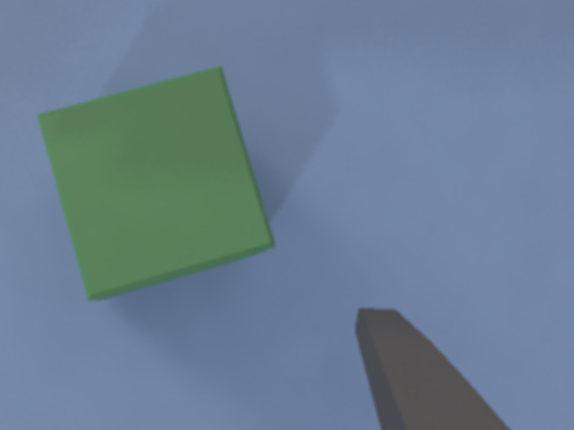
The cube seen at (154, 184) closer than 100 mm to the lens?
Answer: no
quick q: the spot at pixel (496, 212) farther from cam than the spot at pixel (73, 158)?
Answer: yes
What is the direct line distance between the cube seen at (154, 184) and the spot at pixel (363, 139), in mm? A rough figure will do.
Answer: My estimate is 81 mm.
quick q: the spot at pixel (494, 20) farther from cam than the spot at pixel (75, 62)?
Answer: yes
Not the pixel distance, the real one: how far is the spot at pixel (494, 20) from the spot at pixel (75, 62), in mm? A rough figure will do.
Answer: Approximately 131 mm.
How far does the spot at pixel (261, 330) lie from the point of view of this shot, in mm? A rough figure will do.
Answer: About 188 mm from the camera.
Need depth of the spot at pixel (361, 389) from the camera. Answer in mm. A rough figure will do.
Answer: Depth: 192 mm.
